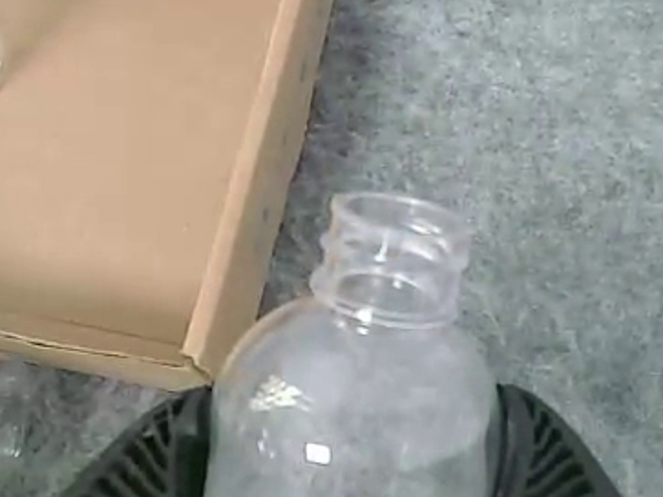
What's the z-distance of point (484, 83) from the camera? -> 274 mm.
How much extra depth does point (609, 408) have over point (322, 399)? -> Roughly 107 mm.
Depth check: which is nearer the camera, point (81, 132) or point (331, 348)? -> Point (331, 348) sits closer.
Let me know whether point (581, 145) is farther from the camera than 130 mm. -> yes
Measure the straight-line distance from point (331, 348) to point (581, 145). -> About 163 mm, straight-line.
